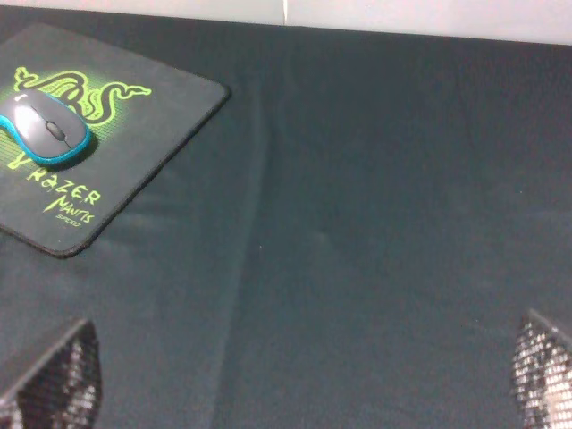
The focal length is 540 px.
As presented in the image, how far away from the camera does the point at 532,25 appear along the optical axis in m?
0.603

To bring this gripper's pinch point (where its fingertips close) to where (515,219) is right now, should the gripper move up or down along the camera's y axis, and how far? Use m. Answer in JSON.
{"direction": "up", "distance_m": 0.029}

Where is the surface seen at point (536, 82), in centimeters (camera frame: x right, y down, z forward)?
(26.2, -14.0, 56.4)

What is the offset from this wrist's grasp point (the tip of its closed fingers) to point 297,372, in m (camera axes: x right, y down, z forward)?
(0.004, 0.075, 0.249)

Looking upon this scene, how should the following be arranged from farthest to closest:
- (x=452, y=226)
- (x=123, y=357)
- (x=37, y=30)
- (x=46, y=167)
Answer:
(x=37, y=30) > (x=46, y=167) > (x=452, y=226) > (x=123, y=357)

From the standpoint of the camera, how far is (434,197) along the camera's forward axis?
46.6 centimetres

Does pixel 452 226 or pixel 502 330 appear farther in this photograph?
pixel 452 226

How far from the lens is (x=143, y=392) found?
1.187 feet

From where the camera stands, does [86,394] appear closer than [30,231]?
Yes

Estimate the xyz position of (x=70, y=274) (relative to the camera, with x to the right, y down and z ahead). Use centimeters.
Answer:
(-16.7, 4.5, 42.3)

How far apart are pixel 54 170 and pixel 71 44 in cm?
20.2

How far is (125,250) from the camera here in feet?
1.432

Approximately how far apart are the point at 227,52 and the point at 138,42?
4.13 inches

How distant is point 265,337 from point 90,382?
272mm

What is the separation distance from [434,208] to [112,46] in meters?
0.403

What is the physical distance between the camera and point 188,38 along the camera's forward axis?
0.628m

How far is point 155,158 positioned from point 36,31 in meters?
0.273

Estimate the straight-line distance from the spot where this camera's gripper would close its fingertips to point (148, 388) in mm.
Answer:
275

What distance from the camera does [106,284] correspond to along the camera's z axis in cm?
41.7

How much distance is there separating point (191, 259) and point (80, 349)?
1.038ft

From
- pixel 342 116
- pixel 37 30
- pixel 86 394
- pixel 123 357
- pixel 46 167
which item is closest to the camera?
pixel 86 394

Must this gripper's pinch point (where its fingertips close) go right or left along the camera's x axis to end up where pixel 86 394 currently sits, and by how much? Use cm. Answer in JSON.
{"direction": "left", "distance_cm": 4.8}

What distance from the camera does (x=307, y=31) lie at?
2.078 feet

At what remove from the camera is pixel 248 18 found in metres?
0.649

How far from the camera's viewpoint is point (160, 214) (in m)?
0.460

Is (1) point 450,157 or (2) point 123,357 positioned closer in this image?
(2) point 123,357

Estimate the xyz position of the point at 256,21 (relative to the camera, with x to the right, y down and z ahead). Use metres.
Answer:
(-0.034, -0.235, 0.649)
